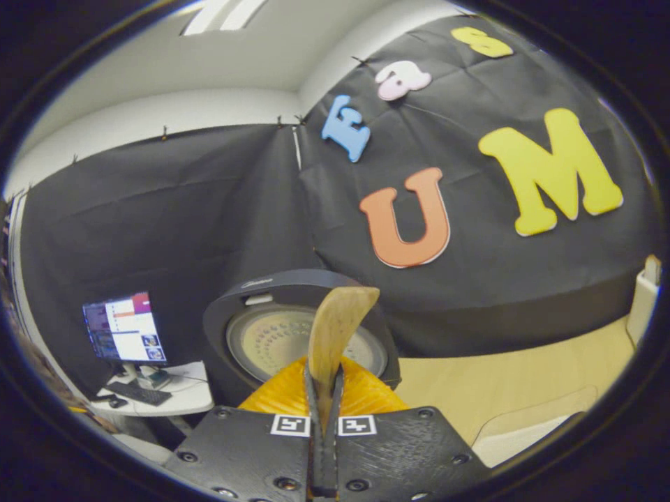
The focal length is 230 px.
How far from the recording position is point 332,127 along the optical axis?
3.232 ft

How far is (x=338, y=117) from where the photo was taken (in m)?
0.954

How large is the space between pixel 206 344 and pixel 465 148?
1.358 meters

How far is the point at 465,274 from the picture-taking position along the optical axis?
0.574m

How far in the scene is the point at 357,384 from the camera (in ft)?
0.316

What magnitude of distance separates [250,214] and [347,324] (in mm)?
1044

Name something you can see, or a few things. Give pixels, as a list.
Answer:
- monitor (123, 336)

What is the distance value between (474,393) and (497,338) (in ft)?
0.758

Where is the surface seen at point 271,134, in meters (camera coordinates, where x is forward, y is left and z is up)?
(1.149, 0.355, 0.791)

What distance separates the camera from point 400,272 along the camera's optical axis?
0.753 meters

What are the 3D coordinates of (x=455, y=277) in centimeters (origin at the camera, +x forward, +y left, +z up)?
(59.7, -35.1, -7.7)

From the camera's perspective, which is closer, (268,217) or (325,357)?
(325,357)

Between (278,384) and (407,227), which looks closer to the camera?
(278,384)

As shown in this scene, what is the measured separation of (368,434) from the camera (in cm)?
5.2

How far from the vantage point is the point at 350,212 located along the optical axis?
941mm

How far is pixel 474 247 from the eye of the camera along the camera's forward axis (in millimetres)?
552

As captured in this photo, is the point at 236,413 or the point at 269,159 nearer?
the point at 236,413

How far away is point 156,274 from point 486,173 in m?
1.411
